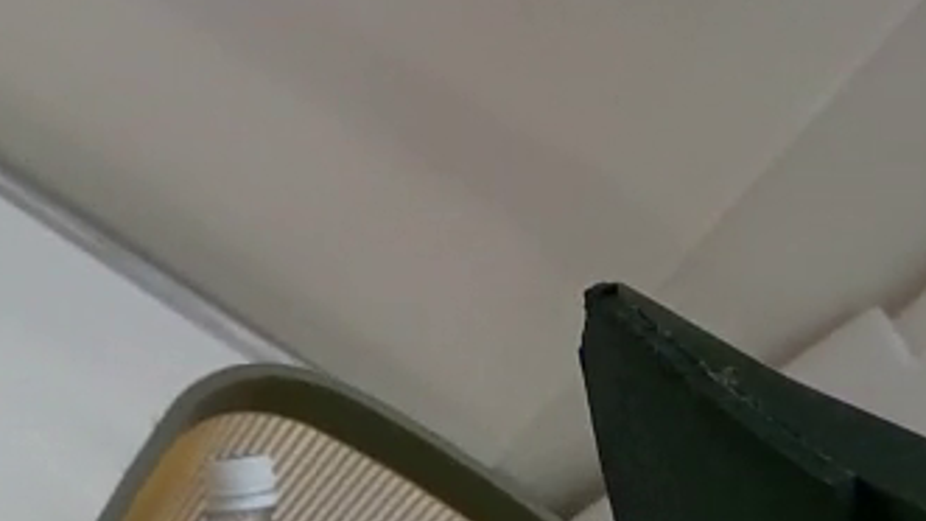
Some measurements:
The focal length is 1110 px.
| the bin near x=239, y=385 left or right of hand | left |
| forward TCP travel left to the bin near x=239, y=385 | 5.5 in |
